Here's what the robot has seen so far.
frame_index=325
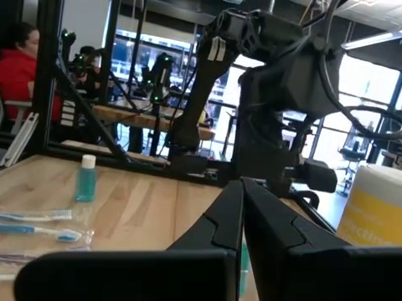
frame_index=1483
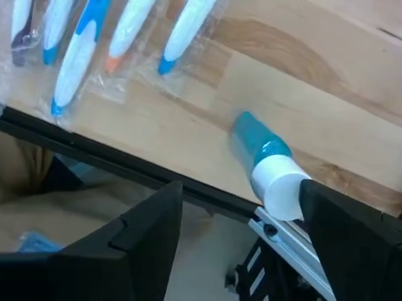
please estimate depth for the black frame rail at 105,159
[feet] Looks like 0.7 ft.
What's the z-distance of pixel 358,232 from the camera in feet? It's 0.2 ft away.
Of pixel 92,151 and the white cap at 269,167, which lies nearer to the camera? Going with the white cap at 269,167.
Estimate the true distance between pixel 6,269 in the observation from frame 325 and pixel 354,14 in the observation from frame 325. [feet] About 17.4 ft.
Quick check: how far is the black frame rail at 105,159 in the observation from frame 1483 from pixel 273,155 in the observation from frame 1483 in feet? The distance is about 0.5 ft.
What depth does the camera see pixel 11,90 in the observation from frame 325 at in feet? 6.3 ft, roughly.
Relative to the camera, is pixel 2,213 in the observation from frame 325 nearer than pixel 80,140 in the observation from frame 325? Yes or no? yes
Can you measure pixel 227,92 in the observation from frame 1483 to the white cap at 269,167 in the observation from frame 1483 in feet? 0.3 ft
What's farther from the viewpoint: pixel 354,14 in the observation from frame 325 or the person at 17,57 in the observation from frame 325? Pixel 354,14 in the observation from frame 325.
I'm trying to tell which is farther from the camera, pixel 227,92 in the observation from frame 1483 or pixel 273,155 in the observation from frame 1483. Pixel 227,92 in the observation from frame 1483 is more distant.
